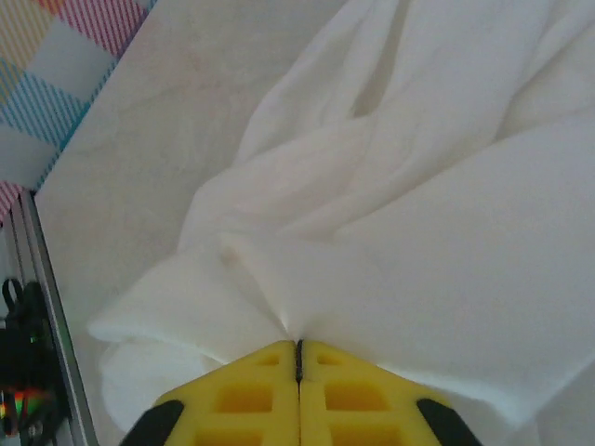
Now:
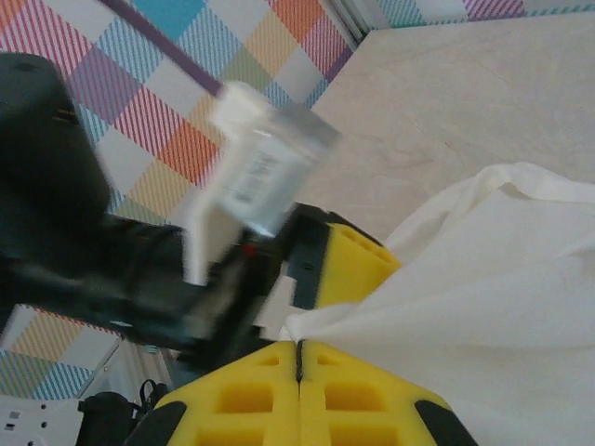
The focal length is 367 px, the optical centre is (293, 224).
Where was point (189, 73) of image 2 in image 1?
out of view
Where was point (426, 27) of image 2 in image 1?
out of view
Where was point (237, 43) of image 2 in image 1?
out of view
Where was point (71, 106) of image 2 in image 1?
moved
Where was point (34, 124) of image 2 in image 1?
moved
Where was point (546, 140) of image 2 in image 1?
out of view
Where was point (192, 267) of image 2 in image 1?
moved
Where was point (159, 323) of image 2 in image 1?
moved
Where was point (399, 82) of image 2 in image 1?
out of view
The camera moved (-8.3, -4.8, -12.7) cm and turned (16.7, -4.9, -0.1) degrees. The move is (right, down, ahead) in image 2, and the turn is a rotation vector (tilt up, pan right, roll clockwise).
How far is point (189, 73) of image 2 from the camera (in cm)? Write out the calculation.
Same point in image 1: out of view, so can't triangulate
Depth by eye ≈ 63.3 cm
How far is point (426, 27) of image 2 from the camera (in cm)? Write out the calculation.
Same point in image 1: out of view, so can't triangulate
Depth by eye ≈ 61.0 cm
